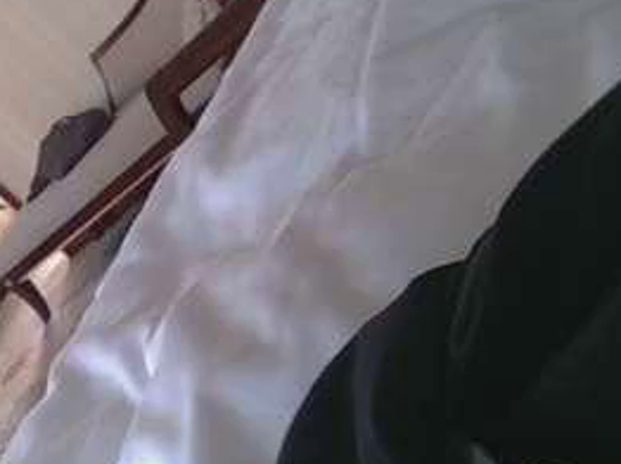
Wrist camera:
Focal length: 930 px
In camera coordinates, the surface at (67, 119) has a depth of 13 ft.
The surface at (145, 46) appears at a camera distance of 12 ft.
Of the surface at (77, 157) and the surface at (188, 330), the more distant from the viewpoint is the surface at (77, 157).
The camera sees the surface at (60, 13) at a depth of 13 ft.
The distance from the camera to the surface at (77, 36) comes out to 13 ft.
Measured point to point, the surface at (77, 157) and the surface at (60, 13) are 2 ft apart.
